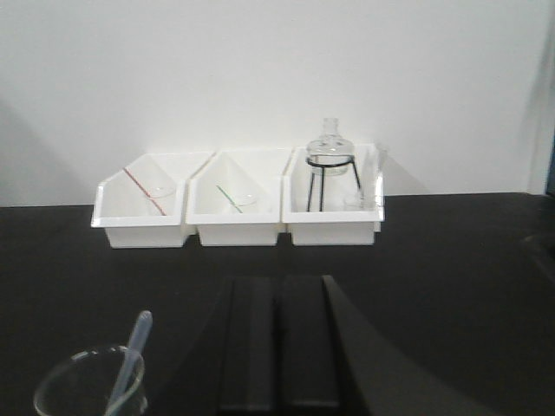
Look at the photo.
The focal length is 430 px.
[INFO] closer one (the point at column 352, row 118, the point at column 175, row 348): the point at column 175, row 348
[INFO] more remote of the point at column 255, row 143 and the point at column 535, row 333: the point at column 255, row 143
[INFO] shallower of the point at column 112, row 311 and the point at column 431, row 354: the point at column 431, row 354
